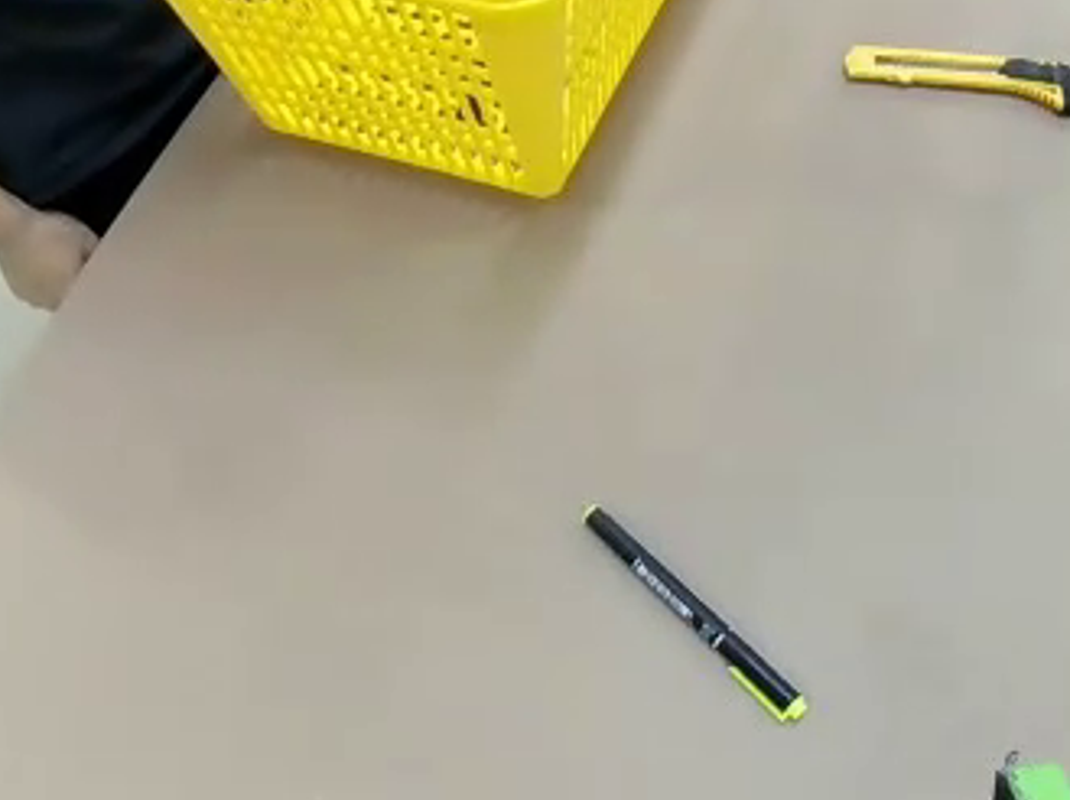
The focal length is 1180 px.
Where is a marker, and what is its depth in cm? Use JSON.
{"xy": [778, 697], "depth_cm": 49.4}
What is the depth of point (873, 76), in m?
0.639
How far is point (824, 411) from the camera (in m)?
0.557
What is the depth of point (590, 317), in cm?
58.9
